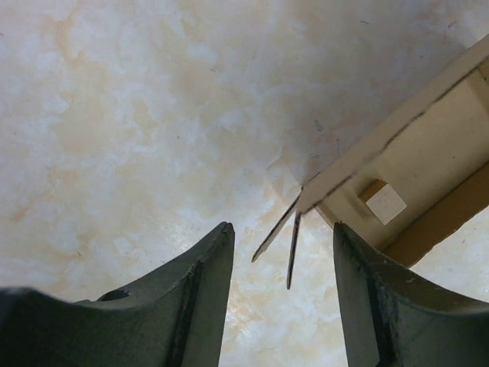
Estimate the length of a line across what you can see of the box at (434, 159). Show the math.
Actual size ≈ 10.2 cm
Opposite edges: (395, 110), (476, 212)
Size in the image = sqrt((476 - 395)^2 + (212 - 110)^2) = 130 px
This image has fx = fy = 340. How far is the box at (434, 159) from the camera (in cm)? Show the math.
Depth = focal length * actual size / size in the image = 340 * 10.2 / 130 = 26.7 cm
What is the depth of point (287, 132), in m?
0.286
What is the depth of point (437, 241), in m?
0.254
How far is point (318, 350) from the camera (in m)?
0.318
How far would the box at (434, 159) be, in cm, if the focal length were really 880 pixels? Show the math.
Depth = focal length * actual size / size in the image = 880 * 10.2 / 130 = 69.0 cm
